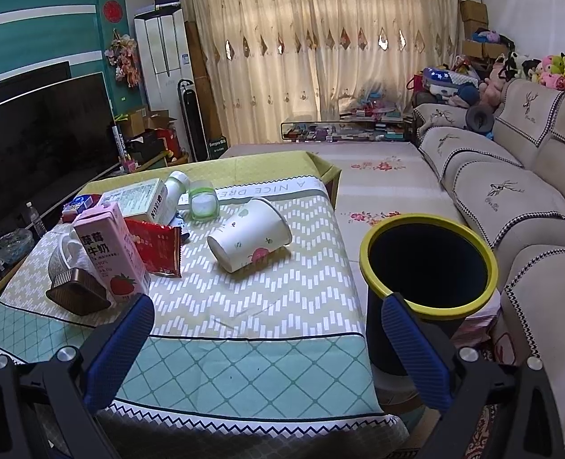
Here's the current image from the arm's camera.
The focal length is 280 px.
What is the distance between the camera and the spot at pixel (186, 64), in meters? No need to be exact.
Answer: 2.28 meters
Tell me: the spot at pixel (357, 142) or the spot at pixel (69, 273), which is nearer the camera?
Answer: the spot at pixel (69, 273)
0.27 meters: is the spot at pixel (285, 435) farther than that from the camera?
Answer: no
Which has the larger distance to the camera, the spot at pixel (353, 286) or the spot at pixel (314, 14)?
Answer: the spot at pixel (314, 14)
